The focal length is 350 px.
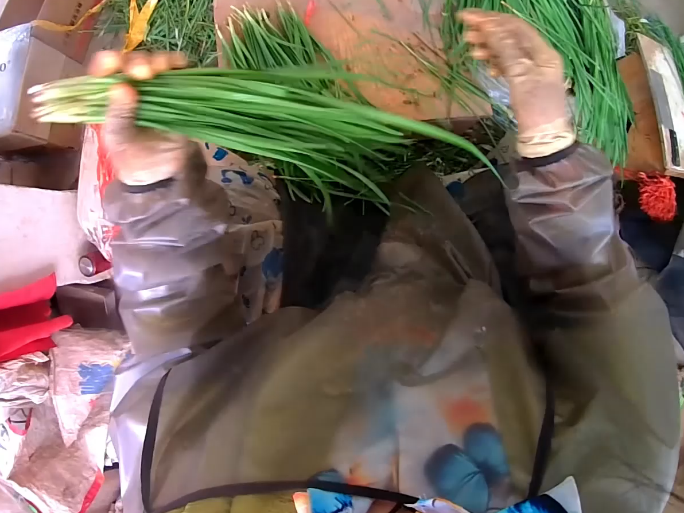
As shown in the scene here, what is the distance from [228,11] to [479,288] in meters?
0.68

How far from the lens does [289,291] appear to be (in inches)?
18.88

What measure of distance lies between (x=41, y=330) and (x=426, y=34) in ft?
3.68

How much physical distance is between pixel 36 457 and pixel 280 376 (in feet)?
3.98

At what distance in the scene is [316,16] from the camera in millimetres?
588

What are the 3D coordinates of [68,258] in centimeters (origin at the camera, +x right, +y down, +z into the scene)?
(-72.9, 1.6, 74.1)

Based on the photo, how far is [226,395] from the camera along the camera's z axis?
269mm

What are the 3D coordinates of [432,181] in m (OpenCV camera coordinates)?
(0.187, -0.148, 0.689)

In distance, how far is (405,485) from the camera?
16.1 centimetres

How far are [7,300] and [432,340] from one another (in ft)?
2.83

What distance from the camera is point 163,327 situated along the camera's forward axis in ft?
0.97

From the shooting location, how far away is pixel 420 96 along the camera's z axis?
601 mm

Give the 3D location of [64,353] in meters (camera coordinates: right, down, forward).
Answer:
(-0.774, 0.297, 0.748)

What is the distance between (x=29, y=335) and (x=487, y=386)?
0.94 m

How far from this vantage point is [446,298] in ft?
1.36

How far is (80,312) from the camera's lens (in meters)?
0.90

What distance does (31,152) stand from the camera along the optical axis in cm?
78.0

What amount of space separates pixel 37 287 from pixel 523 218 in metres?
0.97
